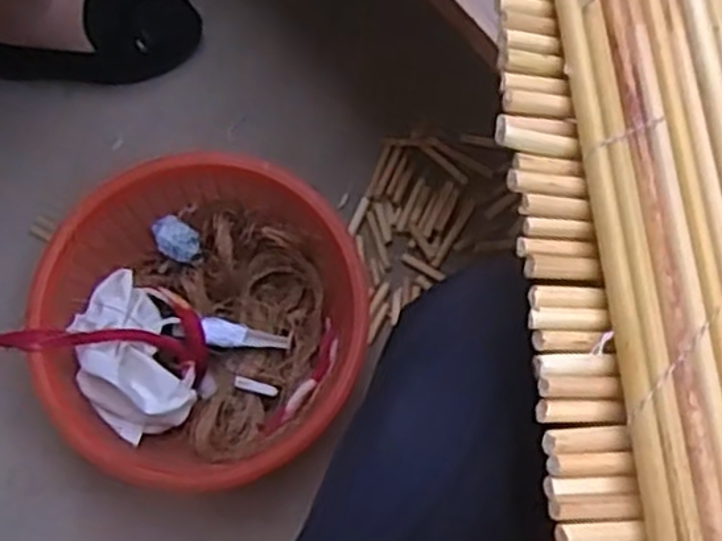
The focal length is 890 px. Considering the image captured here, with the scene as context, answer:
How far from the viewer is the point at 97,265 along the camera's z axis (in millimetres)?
753

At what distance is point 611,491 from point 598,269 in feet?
0.25

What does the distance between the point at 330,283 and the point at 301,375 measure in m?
0.08

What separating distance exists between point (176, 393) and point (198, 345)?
0.04 m

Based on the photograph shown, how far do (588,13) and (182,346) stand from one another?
48.8cm

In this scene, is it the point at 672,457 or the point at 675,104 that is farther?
the point at 675,104

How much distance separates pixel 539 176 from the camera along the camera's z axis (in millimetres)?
325

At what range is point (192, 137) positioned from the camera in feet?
2.81

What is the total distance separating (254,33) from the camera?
2.896ft

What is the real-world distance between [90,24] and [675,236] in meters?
0.67

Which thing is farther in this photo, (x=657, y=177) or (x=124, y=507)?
(x=124, y=507)

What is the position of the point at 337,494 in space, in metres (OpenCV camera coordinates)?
(-0.010, 0.092, 0.366)

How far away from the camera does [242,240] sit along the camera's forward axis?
0.75 meters

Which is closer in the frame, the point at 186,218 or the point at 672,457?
the point at 672,457

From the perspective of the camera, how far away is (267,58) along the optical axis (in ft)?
2.86

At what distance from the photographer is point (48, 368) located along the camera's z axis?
2.326 ft

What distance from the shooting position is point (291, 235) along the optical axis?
760mm

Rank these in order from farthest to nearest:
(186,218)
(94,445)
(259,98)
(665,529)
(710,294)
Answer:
1. (259,98)
2. (186,218)
3. (94,445)
4. (710,294)
5. (665,529)

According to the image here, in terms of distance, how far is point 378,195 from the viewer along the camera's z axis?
0.82 metres

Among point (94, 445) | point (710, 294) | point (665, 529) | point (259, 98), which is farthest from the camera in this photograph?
point (259, 98)

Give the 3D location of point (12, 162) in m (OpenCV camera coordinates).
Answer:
(-0.331, -0.102, 0.843)

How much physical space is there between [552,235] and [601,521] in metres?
0.10

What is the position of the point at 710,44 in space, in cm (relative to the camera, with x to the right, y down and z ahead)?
(14.0, -9.1, 35.7)
